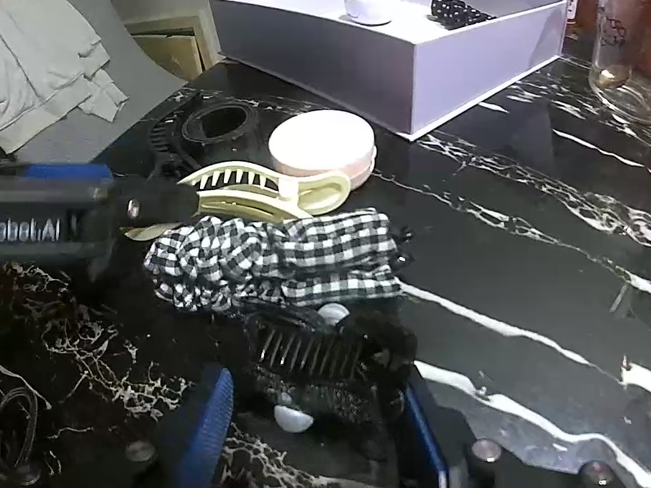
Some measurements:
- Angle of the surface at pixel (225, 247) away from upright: 67°
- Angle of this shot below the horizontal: 49°
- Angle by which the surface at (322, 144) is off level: 1°
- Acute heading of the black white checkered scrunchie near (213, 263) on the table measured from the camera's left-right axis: 1°
